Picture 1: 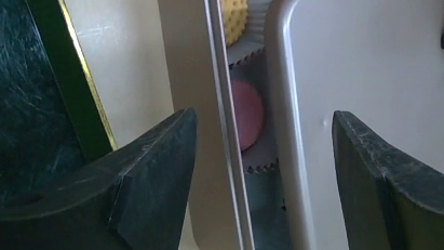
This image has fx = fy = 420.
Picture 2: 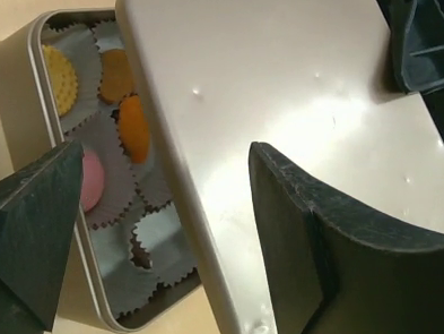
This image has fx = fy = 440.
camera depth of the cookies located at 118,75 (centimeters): 30.2
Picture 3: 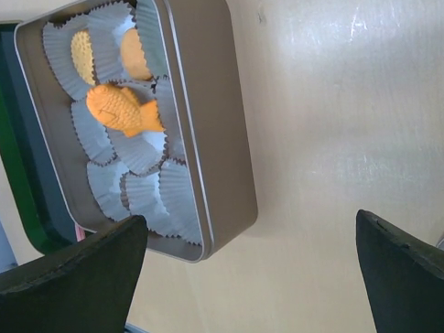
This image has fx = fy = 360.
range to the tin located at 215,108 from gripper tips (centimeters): 10.5
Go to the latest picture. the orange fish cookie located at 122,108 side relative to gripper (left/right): left
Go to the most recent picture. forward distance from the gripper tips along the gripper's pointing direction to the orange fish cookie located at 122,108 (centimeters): 14.1
